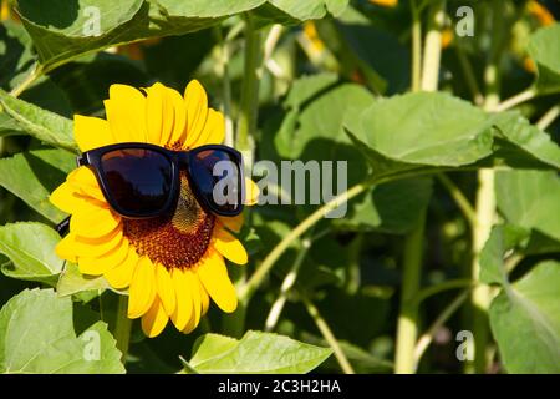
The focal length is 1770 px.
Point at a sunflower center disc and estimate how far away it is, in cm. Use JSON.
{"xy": [173, 232], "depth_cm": 149.6}
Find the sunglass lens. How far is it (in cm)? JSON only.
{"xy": [137, 180], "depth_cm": 145.8}
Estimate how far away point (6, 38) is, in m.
1.804
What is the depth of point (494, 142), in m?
1.716
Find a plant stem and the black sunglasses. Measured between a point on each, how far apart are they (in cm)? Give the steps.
Plant stem: at (410, 301), depth ~ 193.9 cm
Black sunglasses: at (159, 177), depth ~ 147.1 cm
Difference across the image ~ 27.5 cm
Depth difference = 193.9 - 147.1 = 46.8 cm
Straight-line distance = sqrt(difference across the image**2 + depth difference**2) = sqrt(27.5**2 + 46.8**2) = 54.3 cm
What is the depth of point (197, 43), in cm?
218.2
